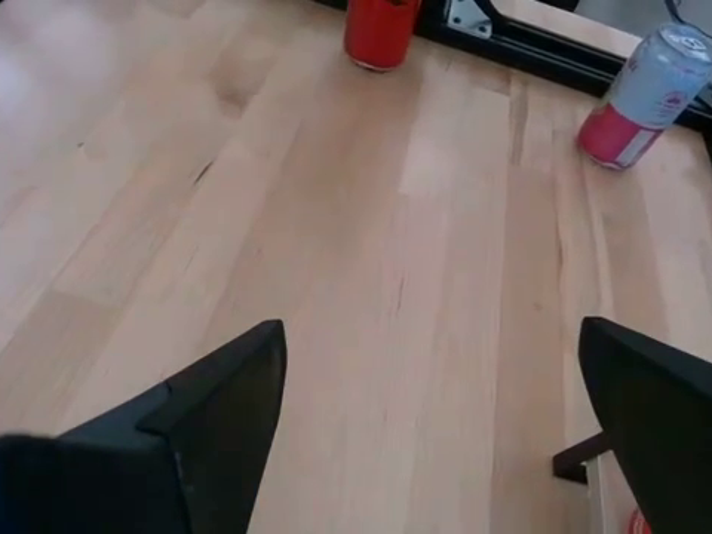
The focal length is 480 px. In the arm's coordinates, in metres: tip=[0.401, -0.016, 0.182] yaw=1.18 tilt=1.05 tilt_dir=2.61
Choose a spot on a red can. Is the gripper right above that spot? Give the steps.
Red can: pixel (378, 21)
Going straight down, the gripper lands at: (320, 512)
Gap right in the picture ≈ 0.008 m
Gap up in the picture ≈ 0.396 m
Picture right, in the arm's axes = (cos(yaw), sin(yaw)) = (cos(1.18), sin(1.18)) = (0.381, 0.925)
Picture up, in the arm's axes = (-sin(yaw), cos(yaw)) = (-0.925, 0.381)
Move = gap right × picture right + gap up × picture up = 0.008 × (0.381, 0.925) + 0.396 × (-0.925, 0.381) = (-0.363, 0.158) m
New position = tip + move = (0.401, -0.016) + (-0.363, 0.158) = (0.038, 0.142) m
Distance to move = √((-0.363)² + 0.158²) = 0.396 m
Lined up (within 0.02 m)? 0.396 ≥ 0.02, so no
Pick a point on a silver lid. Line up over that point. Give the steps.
Silver lid: pixel (683, 36)
Going straight down, the gripper lands at: (320, 512)
Gap right in the picture ≈ 0.250 m
Gap up in the picture ≈ 0.341 m
Picture right, in the arm's axes = (cos(yaw), sin(yaw)) = (cos(1.18), sin(1.18)) = (0.381, 0.925)
Picture up, in the arm's axes = (-sin(yaw), cos(yaw)) = (-0.925, 0.381)
Move = gap right × picture right + gap up × picture up = 0.250 × (0.381, 0.925) + 0.341 × (-0.925, 0.381) = (-0.220, 0.361) m
New position = tip + move = (0.401, -0.016) + (-0.220, 0.361) = (0.181, 0.345) m
Distance to move = √((-0.220)² + 0.361²) = 0.423 m
Lined up already (within 0.02 m)? 0.423 ≥ 0.02, so no
